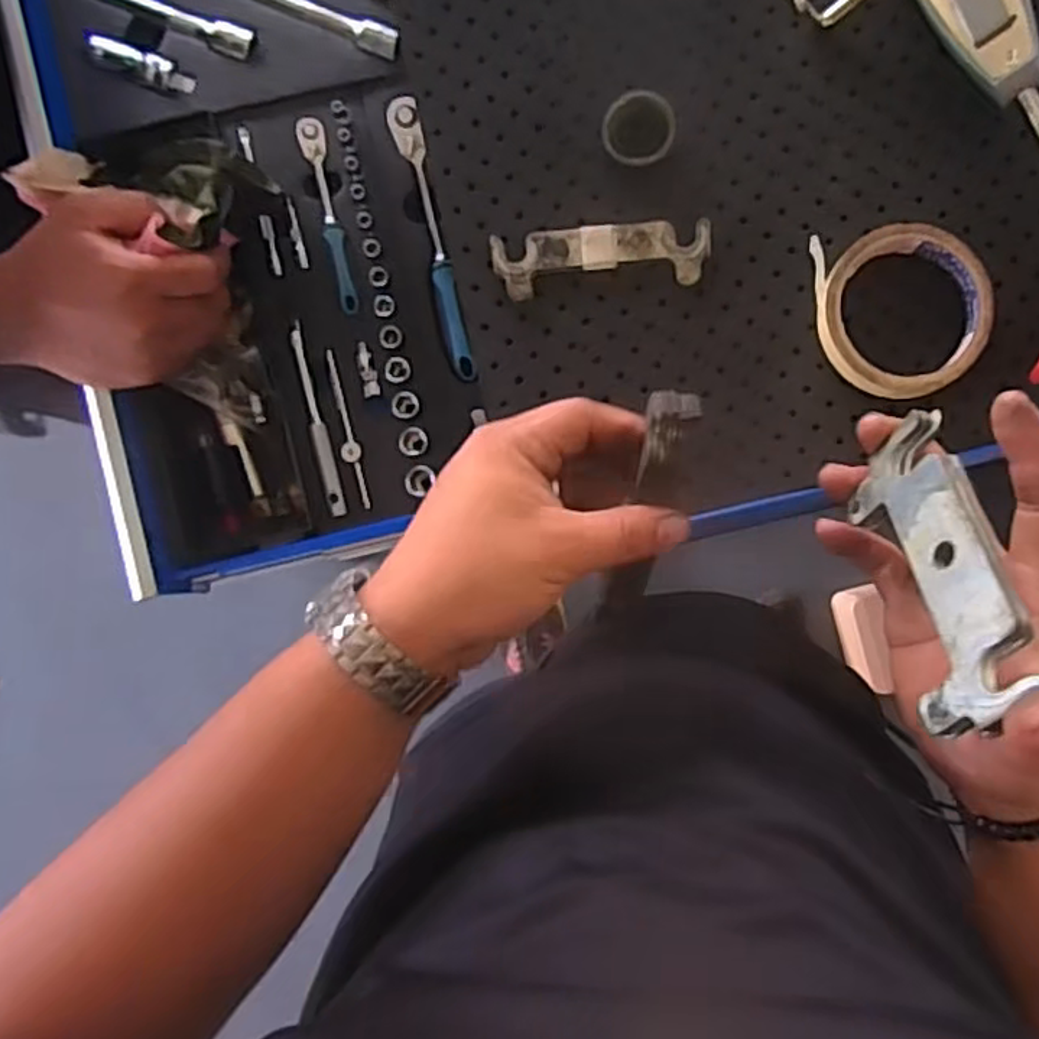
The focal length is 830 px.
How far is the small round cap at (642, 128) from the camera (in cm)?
45.4
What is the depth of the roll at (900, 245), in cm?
46.0
